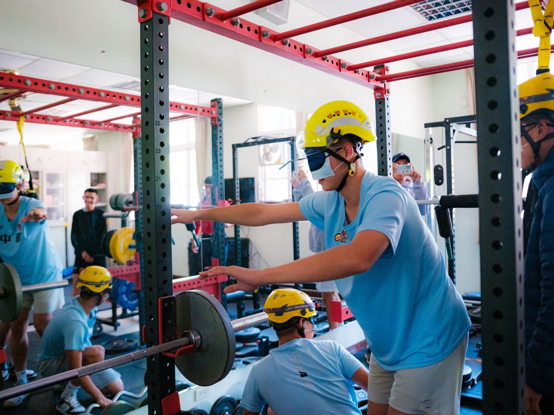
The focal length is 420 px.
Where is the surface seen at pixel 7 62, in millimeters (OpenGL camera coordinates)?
(-1612, 871, -2548)

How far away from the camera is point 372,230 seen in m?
1.09

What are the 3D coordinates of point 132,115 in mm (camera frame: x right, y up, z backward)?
(-1290, 827, -3795)

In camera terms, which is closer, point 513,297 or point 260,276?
point 513,297

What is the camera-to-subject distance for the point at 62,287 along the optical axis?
2425 mm

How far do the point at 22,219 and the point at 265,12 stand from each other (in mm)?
2704

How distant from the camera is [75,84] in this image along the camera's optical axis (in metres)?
2.98

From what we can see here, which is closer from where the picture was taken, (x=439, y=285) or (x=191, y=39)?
(x=439, y=285)

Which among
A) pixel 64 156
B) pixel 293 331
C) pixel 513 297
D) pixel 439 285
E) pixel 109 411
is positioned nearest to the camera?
pixel 513 297

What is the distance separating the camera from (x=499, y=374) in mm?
757

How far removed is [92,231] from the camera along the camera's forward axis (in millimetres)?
4789

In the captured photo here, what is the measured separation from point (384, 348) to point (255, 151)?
3762mm

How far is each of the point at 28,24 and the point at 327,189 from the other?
209cm

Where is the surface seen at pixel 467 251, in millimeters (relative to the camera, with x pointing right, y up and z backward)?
(3017, -702, -6635)

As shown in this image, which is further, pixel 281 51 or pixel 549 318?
pixel 281 51

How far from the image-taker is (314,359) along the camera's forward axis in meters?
1.84

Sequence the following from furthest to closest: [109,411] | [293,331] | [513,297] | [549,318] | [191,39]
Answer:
[191,39] > [109,411] > [293,331] > [549,318] > [513,297]

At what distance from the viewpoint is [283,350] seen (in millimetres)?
1881

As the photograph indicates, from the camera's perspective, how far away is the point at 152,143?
1.34 metres

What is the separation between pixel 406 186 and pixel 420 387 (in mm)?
3237

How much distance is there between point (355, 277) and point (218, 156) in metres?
2.63

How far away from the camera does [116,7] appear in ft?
9.19

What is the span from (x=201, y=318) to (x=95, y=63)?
2.11 metres
